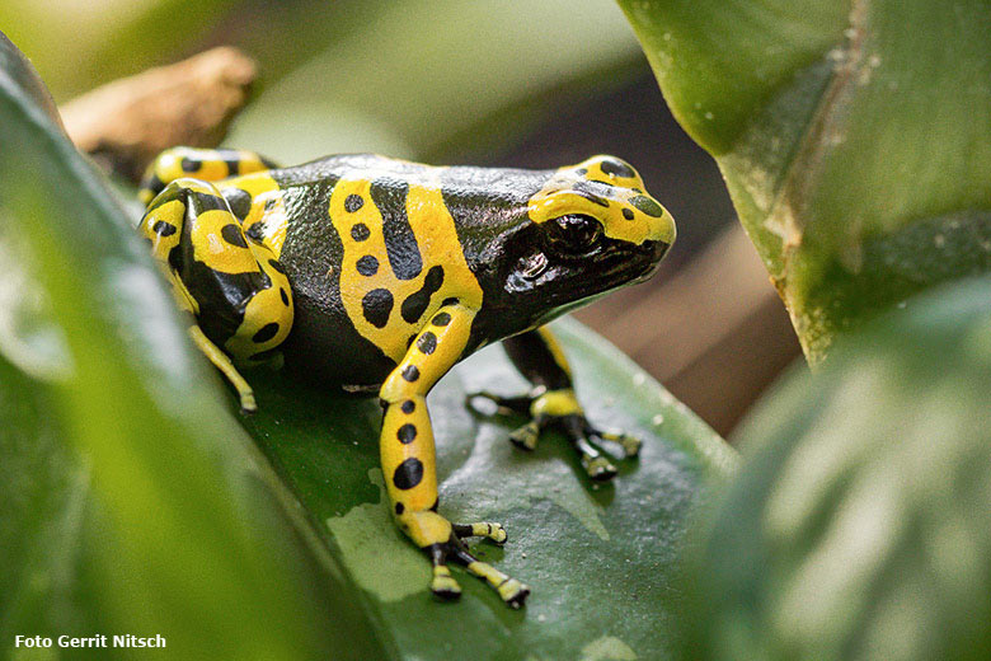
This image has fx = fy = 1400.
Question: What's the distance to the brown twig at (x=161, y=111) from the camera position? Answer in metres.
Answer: 0.124 metres

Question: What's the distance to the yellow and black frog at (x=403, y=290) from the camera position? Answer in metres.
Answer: 0.086 metres

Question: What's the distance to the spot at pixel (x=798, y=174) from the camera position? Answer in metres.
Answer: 0.070 metres

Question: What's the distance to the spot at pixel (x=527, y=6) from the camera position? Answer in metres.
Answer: 0.146 metres

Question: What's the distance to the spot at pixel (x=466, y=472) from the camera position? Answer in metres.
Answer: 0.087 metres

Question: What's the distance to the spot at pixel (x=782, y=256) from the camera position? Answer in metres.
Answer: 0.071 metres

